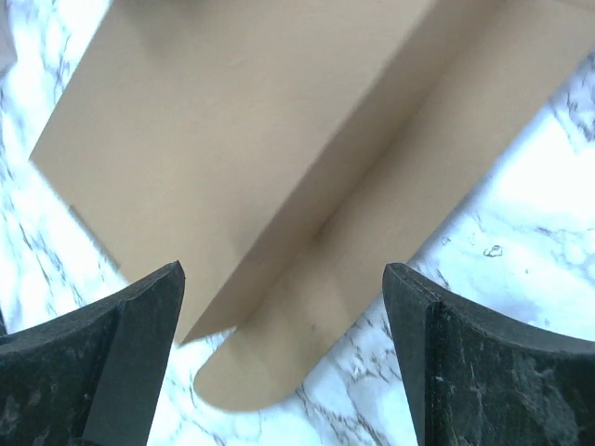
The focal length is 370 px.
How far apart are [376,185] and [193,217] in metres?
0.105

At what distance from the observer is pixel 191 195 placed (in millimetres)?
196

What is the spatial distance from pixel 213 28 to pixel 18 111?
29.6 cm

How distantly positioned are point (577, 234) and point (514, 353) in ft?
0.509

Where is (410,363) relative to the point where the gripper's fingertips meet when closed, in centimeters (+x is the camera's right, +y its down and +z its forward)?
(4.3, 2.7, -3.2)

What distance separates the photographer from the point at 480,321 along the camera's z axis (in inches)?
3.37

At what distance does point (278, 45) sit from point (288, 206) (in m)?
0.079

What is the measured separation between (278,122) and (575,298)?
169 mm

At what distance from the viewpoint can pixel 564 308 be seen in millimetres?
180

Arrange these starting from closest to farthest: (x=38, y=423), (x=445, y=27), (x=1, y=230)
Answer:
(x=38, y=423) < (x=445, y=27) < (x=1, y=230)

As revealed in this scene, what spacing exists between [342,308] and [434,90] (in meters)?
0.135

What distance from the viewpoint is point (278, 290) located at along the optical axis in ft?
0.778

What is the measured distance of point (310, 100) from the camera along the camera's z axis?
17.1 centimetres

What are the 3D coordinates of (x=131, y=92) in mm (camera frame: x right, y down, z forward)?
(-100, -79, 216)

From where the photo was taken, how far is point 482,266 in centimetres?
19.5

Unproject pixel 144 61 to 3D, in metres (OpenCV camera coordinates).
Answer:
(-0.091, -0.096, 0.213)

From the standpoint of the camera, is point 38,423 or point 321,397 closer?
point 38,423

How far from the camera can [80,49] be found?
1.091ft

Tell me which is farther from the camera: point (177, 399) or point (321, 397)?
point (177, 399)

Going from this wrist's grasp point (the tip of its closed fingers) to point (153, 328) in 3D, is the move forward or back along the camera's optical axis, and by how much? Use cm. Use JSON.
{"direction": "back", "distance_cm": 3.2}

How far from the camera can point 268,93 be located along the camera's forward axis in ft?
0.588

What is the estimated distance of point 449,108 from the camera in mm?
200

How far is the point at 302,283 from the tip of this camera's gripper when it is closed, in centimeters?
8.4

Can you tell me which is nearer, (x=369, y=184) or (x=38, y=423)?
(x=38, y=423)

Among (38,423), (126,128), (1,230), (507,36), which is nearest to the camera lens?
(38,423)

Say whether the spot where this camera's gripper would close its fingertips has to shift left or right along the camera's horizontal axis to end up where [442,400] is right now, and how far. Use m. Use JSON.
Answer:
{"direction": "right", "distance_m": 0.043}

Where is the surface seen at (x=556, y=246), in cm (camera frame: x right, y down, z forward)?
(12.9, 1.1, 18.2)
